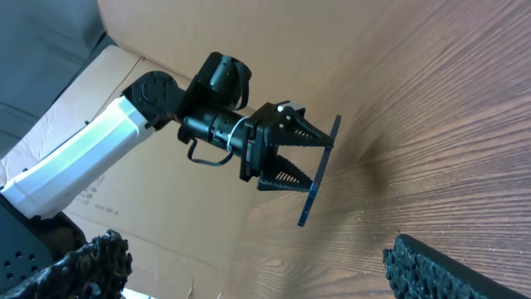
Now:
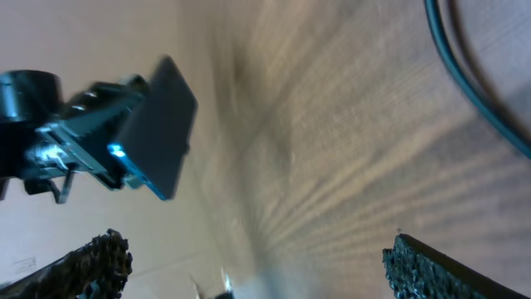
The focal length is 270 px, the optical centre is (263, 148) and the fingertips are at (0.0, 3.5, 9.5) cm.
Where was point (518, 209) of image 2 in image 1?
out of view
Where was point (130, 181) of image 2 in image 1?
[262, 184]
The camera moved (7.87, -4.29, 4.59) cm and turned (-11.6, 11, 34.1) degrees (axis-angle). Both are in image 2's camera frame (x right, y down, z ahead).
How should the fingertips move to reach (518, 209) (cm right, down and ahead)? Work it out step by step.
Match in image 1: out of view, so can't triangulate
Estimated depth ≈ 10.3 cm
Right of the camera ≈ 9.9 cm
Down from the camera ≈ 2.4 cm
From the fingertips = (right, down, depth) − fingertips = (9.9, 2.4, 10.3) − (0.0, 3.5, 9.5) = (9.9, -1.1, 0.8) cm
Would the fingertips close on that exact spot? no
